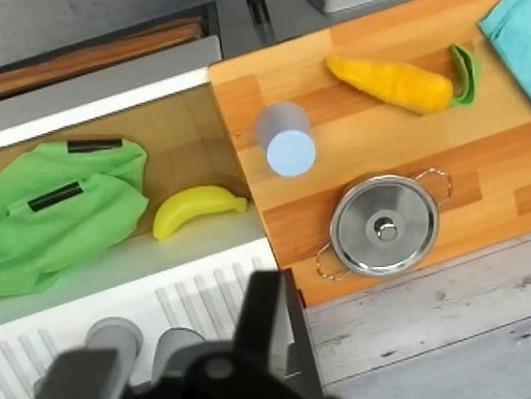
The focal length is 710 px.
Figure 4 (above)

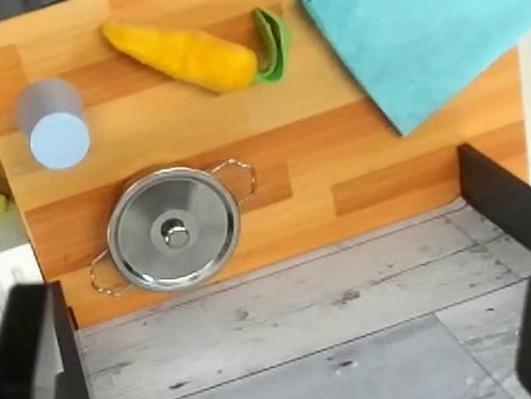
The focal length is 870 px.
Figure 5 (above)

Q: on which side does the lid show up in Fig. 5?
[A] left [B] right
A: A
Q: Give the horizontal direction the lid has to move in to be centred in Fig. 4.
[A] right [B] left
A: B
